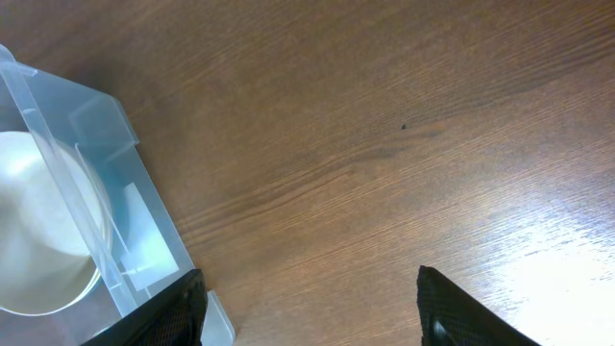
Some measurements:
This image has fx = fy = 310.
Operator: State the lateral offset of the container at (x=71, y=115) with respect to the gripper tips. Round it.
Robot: 23 cm to the left
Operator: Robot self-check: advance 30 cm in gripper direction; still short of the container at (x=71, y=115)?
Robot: nope
